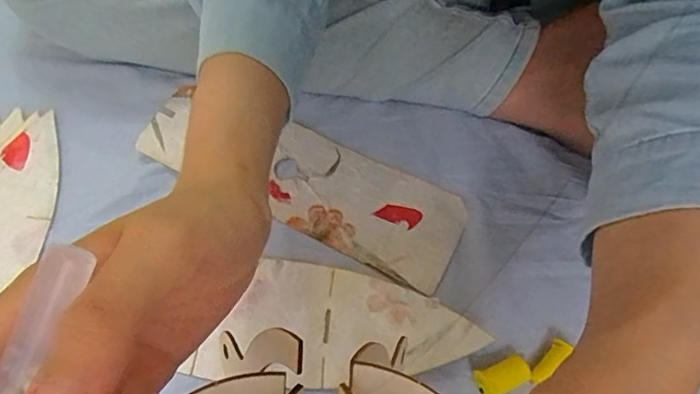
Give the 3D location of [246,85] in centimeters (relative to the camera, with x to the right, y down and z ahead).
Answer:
(-5.0, -5.3, 25.0)

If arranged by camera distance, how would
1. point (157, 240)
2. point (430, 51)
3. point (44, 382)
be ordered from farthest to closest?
point (430, 51)
point (157, 240)
point (44, 382)

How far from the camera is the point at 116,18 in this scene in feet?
1.252

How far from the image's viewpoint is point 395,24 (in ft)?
1.340

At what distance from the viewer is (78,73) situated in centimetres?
44.7

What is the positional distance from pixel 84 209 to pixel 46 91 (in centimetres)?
12.7

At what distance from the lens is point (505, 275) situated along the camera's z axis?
0.365 m

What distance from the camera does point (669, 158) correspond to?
0.793 feet

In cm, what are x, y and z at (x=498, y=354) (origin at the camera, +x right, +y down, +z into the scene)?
(9.9, 10.5, 34.4)

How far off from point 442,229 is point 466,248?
2.1 centimetres

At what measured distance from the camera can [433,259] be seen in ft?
1.199

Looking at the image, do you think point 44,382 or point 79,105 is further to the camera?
point 79,105

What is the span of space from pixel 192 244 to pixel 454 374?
0.236 metres

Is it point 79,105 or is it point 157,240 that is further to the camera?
point 79,105

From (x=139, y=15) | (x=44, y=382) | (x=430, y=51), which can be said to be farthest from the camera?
(x=430, y=51)

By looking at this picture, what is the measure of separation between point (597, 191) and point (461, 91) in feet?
0.583

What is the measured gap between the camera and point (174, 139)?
0.408 metres

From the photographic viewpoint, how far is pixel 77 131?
1.381 feet

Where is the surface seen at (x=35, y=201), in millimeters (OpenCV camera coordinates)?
(-242, 4, 386)

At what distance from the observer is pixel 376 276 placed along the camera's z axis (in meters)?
0.356

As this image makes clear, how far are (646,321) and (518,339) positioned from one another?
6.71 inches

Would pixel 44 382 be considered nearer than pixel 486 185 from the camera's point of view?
Yes

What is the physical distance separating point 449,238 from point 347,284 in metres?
0.083
